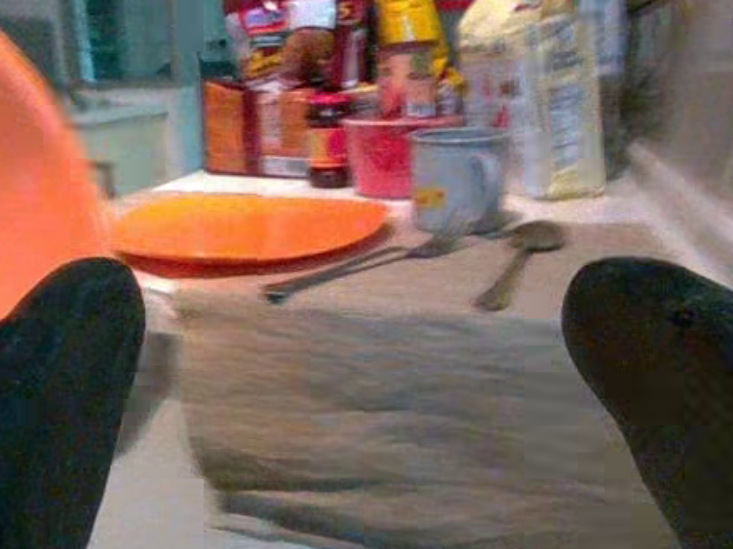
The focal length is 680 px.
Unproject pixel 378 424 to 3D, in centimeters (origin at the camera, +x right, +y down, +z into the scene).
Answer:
(0.6, 9.2, 42.5)

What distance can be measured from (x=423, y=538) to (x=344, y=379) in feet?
0.391

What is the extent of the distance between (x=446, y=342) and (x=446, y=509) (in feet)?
0.375

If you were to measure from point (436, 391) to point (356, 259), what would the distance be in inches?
4.72

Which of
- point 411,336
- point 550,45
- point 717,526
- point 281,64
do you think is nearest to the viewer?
point 717,526

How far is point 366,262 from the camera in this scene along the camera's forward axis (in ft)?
1.572

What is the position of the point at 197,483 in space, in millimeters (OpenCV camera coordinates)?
(-125, 153, 500)

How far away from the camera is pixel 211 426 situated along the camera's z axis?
44.7cm

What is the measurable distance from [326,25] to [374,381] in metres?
0.509

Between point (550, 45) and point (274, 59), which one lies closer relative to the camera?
point (550, 45)

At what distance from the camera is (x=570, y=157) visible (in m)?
0.683

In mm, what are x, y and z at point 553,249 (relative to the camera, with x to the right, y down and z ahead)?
(135, -19, 504)

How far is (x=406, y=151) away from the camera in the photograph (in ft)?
2.233

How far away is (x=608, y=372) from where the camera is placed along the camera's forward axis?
98 mm

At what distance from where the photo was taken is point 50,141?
0.198 meters

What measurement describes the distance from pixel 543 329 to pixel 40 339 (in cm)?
33.5

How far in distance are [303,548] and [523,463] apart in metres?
0.179

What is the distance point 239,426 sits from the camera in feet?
1.457

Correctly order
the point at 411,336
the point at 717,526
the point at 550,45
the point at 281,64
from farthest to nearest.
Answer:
the point at 281,64 → the point at 550,45 → the point at 411,336 → the point at 717,526

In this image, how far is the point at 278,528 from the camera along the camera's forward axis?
49.0 centimetres

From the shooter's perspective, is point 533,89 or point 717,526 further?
point 533,89

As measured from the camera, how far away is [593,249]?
500 mm

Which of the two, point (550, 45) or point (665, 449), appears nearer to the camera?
point (665, 449)
